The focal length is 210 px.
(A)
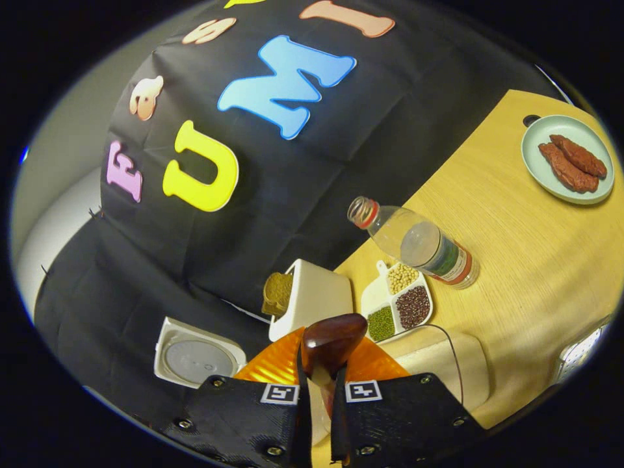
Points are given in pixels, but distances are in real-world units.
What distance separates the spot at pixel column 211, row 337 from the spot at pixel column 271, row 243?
Roughly 437 mm.
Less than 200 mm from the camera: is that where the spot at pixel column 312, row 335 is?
Yes.
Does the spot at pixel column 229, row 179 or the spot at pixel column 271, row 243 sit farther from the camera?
The spot at pixel column 271, row 243.
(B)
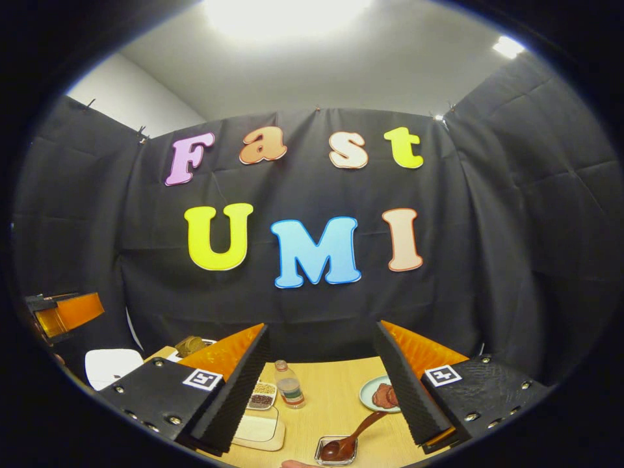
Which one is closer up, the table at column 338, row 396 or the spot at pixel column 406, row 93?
The table at column 338, row 396.
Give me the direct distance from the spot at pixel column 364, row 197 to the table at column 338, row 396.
Roughly 859 mm.
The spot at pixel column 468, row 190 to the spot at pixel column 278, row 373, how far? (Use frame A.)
Roughly 451 mm.
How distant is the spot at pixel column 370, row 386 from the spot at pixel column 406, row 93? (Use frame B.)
Roughly 2841 mm.
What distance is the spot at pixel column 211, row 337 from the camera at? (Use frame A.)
Roughly 426 mm.
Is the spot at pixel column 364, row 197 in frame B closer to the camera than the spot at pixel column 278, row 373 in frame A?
No.
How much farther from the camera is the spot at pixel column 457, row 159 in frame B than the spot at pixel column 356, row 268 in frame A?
291 mm.
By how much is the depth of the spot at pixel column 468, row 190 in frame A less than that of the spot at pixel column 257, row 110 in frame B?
1844 mm.
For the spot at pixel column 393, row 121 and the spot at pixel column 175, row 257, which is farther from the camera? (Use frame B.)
The spot at pixel column 393, row 121.
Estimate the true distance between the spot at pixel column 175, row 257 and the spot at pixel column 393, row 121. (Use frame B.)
Roughly 1375 mm.
